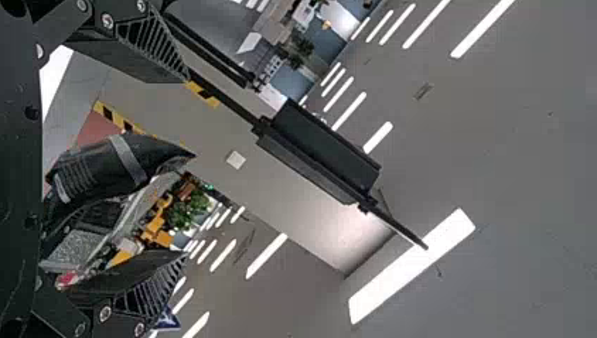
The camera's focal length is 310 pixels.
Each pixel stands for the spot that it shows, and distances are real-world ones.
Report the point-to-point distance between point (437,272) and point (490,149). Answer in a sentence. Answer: Between point (437,272) and point (490,149), the distance is 3.5 feet.
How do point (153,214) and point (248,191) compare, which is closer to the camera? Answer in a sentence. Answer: Of point (153,214) and point (248,191), the shallower in depth is point (248,191).
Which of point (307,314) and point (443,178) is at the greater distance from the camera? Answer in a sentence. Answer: Comparing how far point (307,314) and point (443,178) are from the camera, the farther is point (307,314).
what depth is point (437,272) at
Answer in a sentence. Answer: Along the camera's viewing axis, point (437,272) is 6.8 feet out.
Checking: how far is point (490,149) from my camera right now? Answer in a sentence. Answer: Point (490,149) is at a depth of 7.8 feet.
